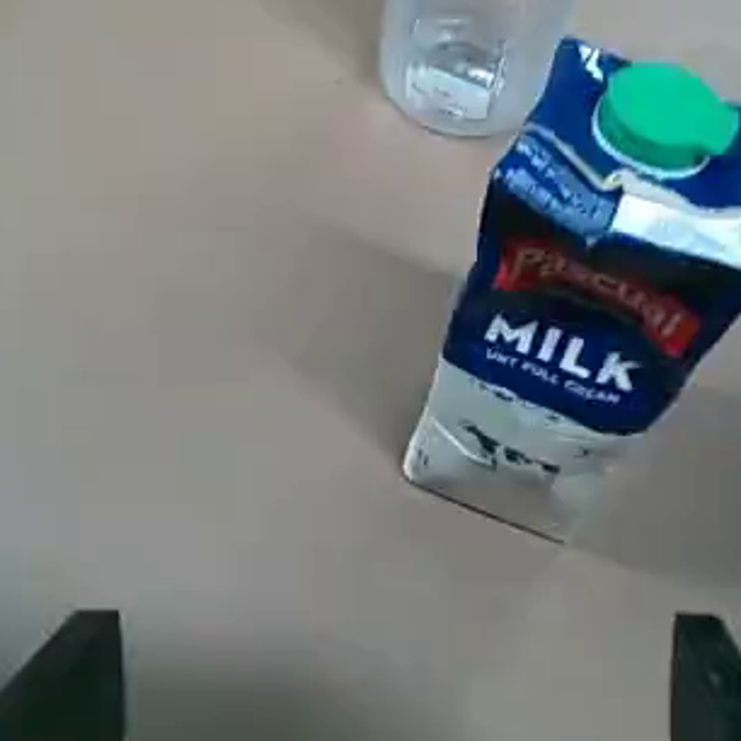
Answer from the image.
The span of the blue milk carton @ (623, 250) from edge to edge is 6.5 cm.
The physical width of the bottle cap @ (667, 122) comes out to 3.3 cm.
